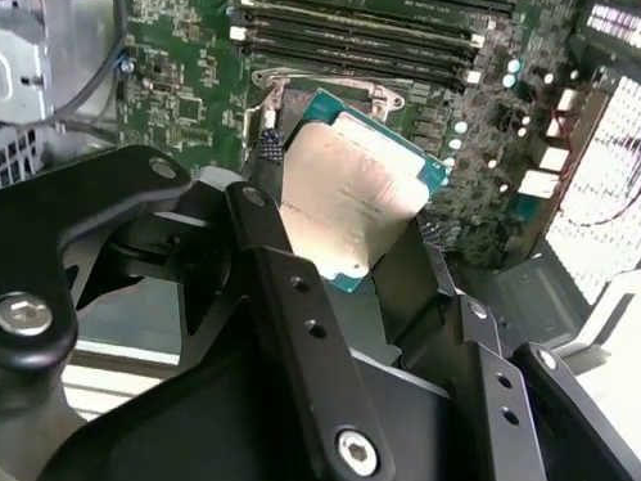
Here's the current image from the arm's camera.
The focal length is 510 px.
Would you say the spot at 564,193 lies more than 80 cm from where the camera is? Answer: No
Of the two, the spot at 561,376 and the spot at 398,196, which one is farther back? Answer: The spot at 398,196
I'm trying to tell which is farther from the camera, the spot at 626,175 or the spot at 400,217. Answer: The spot at 626,175
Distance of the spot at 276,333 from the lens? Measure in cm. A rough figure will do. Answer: About 7 cm
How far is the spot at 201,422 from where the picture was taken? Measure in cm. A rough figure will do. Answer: About 6 cm
